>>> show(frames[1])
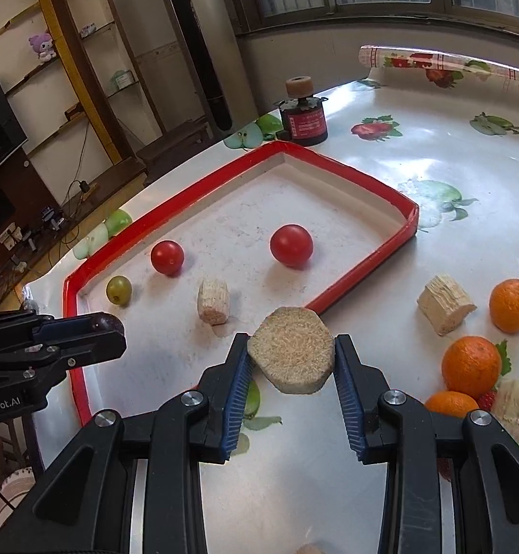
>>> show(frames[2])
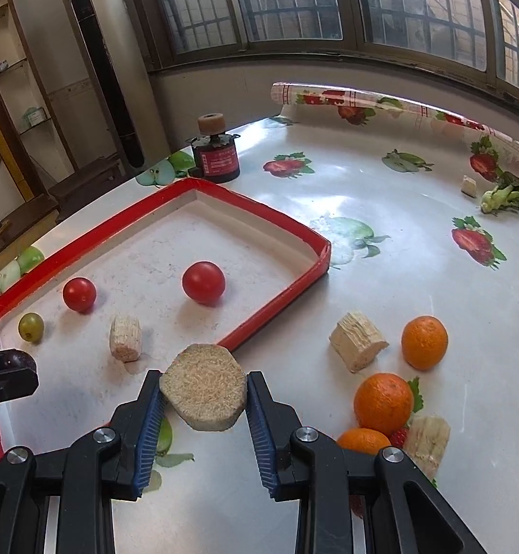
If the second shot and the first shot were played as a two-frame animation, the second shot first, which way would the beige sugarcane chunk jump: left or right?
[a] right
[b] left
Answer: [a]
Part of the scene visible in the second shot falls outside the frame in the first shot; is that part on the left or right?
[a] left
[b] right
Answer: [b]
